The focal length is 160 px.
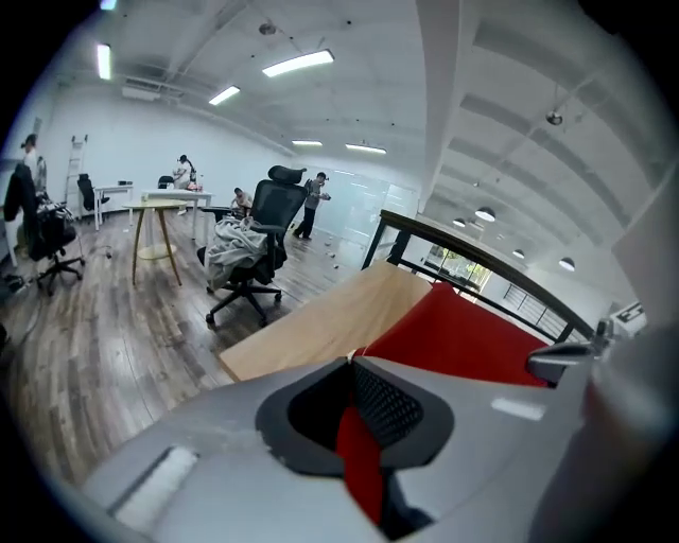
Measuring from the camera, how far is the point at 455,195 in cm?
518.5

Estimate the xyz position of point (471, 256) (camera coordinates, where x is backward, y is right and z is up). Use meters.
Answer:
(-0.739, 0.680, 0.118)

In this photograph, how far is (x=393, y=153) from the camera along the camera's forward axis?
174.85 inches

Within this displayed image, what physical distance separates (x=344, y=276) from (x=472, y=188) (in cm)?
543.8

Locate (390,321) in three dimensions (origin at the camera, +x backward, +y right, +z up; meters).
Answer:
(-0.345, 0.100, -0.098)

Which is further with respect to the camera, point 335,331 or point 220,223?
point 220,223

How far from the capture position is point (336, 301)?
0.354 m

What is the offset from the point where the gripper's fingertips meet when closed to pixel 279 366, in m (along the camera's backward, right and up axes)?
(-0.066, -0.090, -0.056)

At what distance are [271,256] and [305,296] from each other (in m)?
0.826

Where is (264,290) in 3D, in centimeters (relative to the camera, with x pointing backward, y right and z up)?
(-130.9, -70.4, -10.7)

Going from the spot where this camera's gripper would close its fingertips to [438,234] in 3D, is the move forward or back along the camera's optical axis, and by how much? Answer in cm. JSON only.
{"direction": "forward", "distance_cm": 67.8}

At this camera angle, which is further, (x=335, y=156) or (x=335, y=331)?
(x=335, y=156)

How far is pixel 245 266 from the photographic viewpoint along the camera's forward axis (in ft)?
2.837

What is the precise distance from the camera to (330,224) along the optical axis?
585.7cm

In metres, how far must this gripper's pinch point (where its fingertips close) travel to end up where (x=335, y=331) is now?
0.165

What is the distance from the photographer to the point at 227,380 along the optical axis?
0.696m

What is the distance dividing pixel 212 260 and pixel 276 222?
56.0 centimetres

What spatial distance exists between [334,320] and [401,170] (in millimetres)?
5979

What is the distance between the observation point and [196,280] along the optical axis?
130.8 cm

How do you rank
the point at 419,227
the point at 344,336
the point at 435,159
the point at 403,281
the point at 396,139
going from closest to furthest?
1. the point at 344,336
2. the point at 403,281
3. the point at 419,227
4. the point at 435,159
5. the point at 396,139

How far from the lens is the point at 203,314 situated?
1000 millimetres

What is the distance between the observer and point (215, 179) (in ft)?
12.234

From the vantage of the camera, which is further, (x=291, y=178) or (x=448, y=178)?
(x=448, y=178)

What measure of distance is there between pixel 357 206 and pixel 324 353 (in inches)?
232.27

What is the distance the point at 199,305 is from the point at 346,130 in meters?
5.958

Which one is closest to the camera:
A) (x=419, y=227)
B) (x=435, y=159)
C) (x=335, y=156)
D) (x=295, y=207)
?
(x=419, y=227)

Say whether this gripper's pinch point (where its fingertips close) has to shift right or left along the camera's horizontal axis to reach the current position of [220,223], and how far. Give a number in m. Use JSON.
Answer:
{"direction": "left", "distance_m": 0.858}
